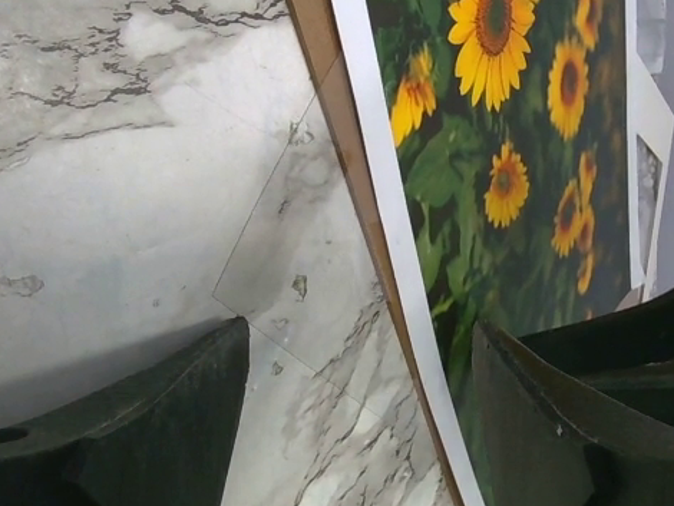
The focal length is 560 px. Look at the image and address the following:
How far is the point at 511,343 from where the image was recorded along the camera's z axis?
0.395ft

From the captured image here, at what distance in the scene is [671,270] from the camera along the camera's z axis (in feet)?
1.839

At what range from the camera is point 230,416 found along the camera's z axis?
0.446 ft

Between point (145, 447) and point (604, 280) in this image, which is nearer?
point (145, 447)

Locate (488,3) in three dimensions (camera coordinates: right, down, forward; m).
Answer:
(0.063, -0.104, 0.231)

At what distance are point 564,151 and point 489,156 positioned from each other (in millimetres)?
91

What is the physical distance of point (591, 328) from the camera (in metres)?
0.262

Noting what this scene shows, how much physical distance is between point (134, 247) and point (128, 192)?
0.012 m

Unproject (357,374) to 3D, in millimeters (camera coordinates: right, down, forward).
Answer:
(8, 43, 196)

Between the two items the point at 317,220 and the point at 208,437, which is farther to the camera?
the point at 317,220

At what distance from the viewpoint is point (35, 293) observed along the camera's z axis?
4.59 inches

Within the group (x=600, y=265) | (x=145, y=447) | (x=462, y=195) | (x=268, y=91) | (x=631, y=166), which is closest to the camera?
(x=145, y=447)

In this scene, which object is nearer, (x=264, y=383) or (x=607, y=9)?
(x=264, y=383)

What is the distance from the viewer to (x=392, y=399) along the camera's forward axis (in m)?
0.214

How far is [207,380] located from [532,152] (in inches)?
8.65

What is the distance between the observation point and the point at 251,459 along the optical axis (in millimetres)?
163

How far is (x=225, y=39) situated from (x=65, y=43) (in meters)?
0.040

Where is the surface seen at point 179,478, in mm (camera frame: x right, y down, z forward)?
(-28, 41, 103)

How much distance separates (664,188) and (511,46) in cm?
36.3

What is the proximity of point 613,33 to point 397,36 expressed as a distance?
0.238 meters

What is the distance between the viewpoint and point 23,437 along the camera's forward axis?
0.076 meters

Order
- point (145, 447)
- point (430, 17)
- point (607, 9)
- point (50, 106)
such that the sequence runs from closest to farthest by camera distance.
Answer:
point (145, 447) < point (50, 106) < point (430, 17) < point (607, 9)

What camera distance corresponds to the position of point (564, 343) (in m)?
0.268
